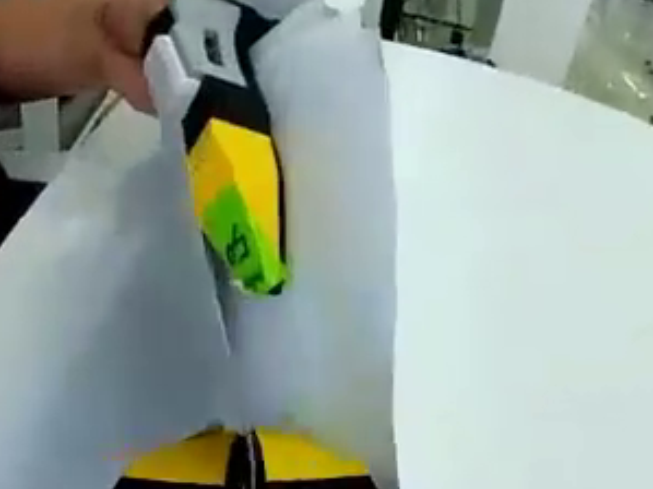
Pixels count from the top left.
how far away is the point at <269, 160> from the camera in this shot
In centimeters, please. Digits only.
13.1
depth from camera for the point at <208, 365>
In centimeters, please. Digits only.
21.3
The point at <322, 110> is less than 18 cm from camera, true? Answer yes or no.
yes
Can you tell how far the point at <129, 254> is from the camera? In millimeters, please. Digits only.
249
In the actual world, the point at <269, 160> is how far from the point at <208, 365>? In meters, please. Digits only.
0.124
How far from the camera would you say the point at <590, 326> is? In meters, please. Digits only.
0.269
